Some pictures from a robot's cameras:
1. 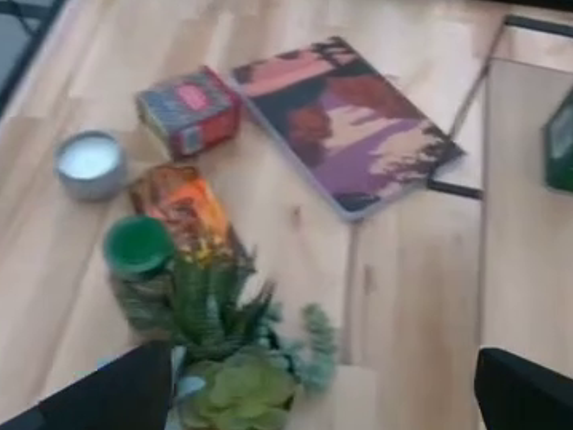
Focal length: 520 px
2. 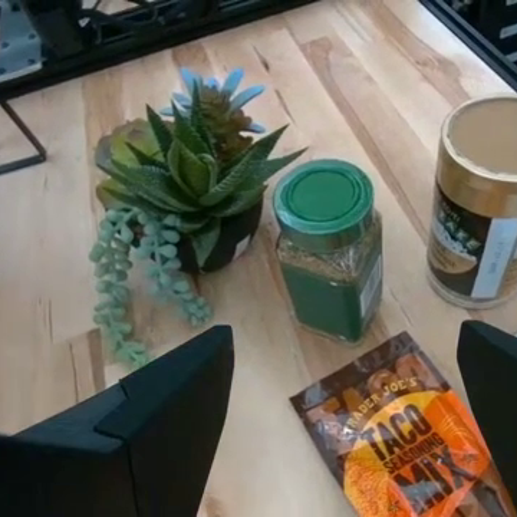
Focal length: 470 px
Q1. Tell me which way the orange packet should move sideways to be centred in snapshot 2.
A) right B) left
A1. B

